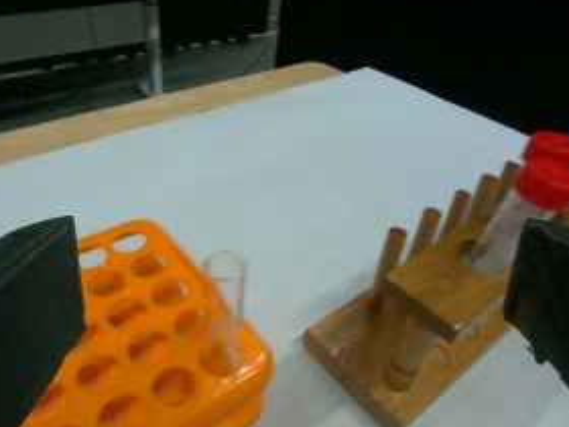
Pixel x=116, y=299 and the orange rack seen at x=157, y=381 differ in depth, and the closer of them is the orange rack seen at x=157, y=381.
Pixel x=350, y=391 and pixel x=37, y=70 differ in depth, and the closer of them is pixel x=350, y=391.
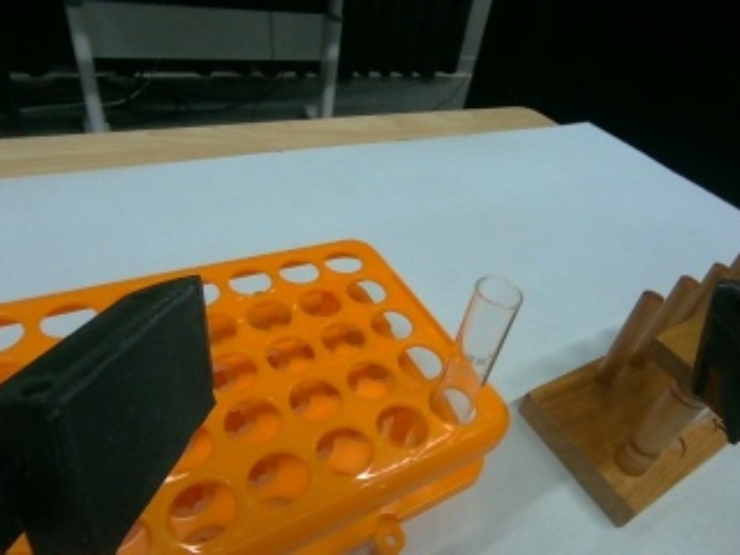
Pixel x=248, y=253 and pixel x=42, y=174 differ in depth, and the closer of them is pixel x=248, y=253.
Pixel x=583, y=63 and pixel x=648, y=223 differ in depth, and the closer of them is pixel x=648, y=223.
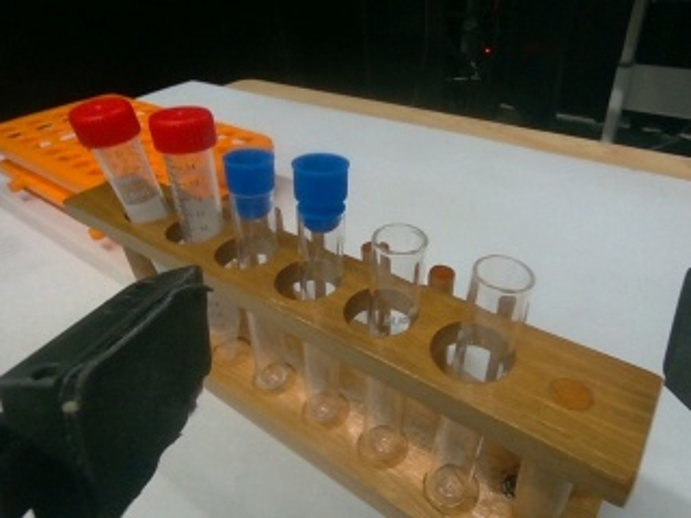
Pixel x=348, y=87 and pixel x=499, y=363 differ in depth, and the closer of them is pixel x=499, y=363.
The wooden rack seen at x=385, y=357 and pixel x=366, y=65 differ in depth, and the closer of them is the wooden rack seen at x=385, y=357.
